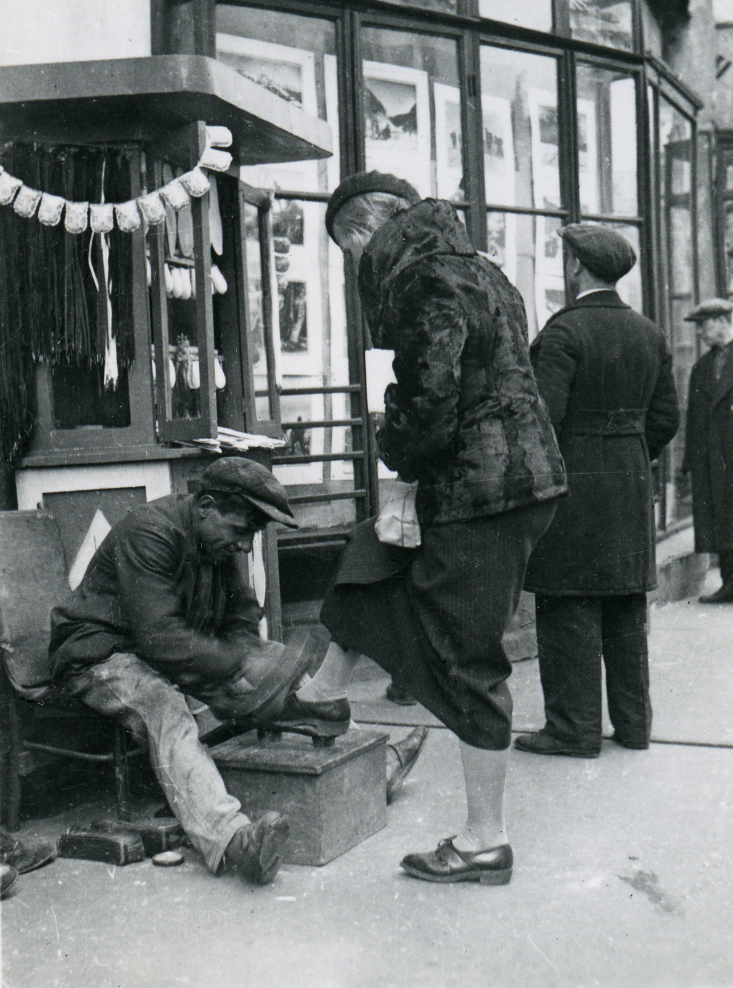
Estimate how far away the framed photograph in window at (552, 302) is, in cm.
781.2
